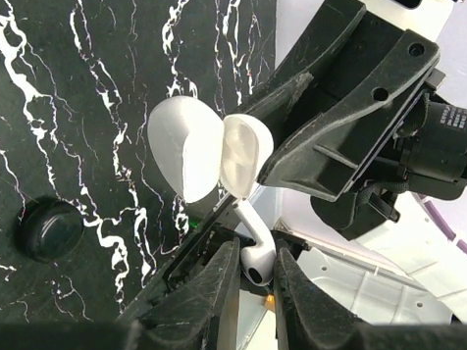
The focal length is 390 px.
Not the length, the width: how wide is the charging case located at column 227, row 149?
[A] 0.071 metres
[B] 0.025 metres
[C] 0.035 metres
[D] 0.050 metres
D

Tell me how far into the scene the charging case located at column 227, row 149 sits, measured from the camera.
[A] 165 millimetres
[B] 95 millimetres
A

